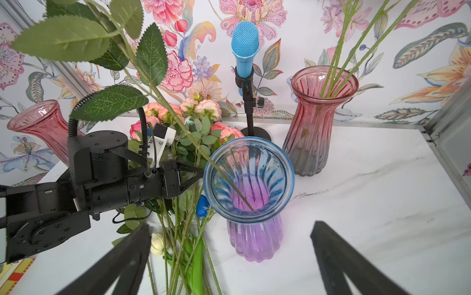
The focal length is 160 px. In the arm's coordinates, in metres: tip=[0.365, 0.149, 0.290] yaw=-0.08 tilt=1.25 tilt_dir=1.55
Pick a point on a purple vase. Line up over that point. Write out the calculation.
Purple vase: at (256, 242)
Going straight down, the gripper lands at: (256, 289)
Gap right in the picture ≈ 0.010 m
Gap up in the picture ≈ 0.046 m
Picture right, in the arm's axes = (cos(yaw), sin(yaw)) = (cos(-0.08), sin(-0.08)) = (0.997, -0.080)
Picture up, in the arm's axes = (-sin(yaw), cos(yaw)) = (0.080, 0.997)
Move = gap right × picture right + gap up × picture up = 0.010 × (0.997, -0.080) + 0.046 × (0.080, 0.997) = (0.014, 0.045) m
Goal = tip + move = (0.365, 0.149) + (0.014, 0.045) = (0.379, 0.194) m
Distance to move = √(0.014² + 0.045²) = 0.047 m
Lined up to begin with (within 0.02 m)? 0.047 ≥ 0.02, so no
